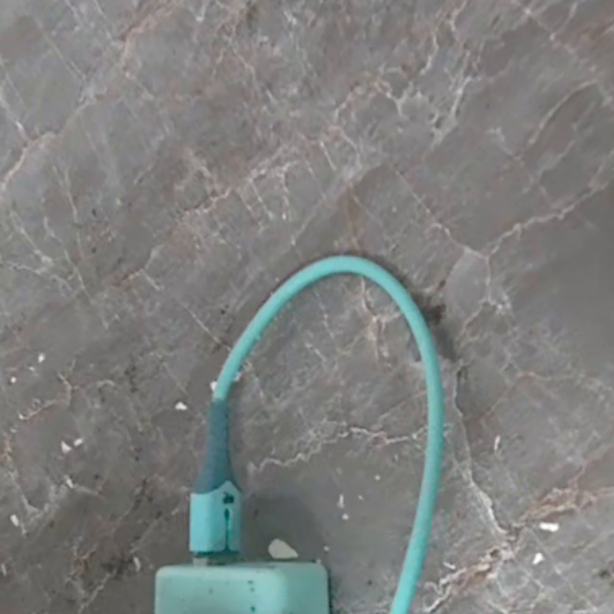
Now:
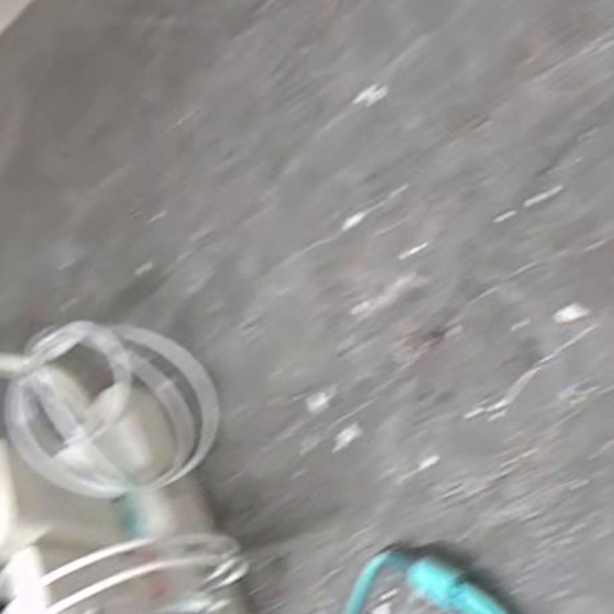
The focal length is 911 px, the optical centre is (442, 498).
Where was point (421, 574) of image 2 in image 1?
out of view
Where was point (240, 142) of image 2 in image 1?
out of view
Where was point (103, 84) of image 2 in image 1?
out of view
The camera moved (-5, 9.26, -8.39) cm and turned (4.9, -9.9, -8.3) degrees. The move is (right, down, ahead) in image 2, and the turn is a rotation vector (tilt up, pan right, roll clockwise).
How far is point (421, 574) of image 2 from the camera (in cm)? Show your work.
Same point in image 1: out of view, so can't triangulate
Depth ≈ 34.0 cm
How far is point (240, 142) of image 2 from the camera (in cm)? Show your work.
Same point in image 1: out of view, so can't triangulate
Depth ≈ 45.5 cm
